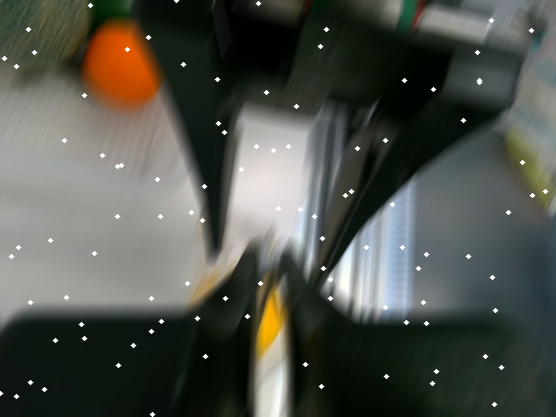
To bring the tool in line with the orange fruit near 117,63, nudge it left.
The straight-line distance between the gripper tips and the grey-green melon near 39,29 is 11.2 inches.
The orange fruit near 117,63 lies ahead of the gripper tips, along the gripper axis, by 9.1 inches.
